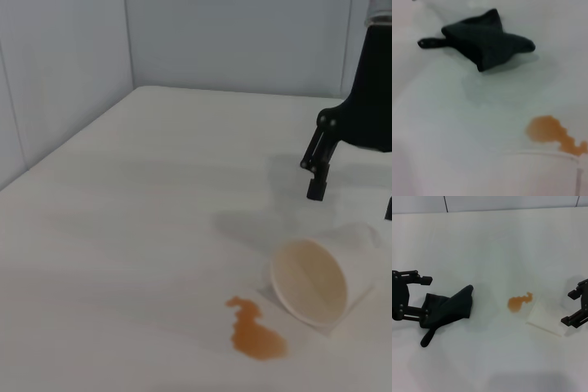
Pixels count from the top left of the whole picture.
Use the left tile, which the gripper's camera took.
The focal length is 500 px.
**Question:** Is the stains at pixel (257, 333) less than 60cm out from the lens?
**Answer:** Yes.

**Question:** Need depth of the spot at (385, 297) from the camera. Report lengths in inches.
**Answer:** The camera is 16.9in from the spot at (385, 297).

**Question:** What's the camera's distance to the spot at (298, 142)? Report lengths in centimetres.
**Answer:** Maybe 72.6cm.

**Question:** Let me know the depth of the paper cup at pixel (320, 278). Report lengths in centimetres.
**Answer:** Approximately 40.6cm.

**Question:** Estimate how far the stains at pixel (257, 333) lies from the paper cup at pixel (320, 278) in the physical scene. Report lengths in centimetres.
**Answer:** Around 6.9cm, point to point.

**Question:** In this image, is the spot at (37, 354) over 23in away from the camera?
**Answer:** No.

